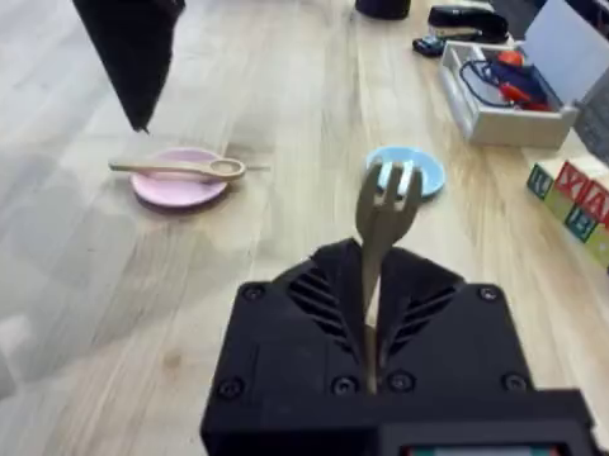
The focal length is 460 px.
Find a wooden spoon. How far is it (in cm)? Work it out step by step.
Position in the image: (222, 169)
Edges: (113, 169), (245, 169)
Apparent size = 245 − 113 = 132 px
Real size ≈ 10.8 cm
Depth = focal length × real size / apparent size = 460 × 10.8 / 132 = 37.6 cm
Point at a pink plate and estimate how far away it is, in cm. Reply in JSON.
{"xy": [188, 190], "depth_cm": 39.3}
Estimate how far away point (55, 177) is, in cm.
38.8
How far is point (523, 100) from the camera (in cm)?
52.1
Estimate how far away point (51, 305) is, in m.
0.304
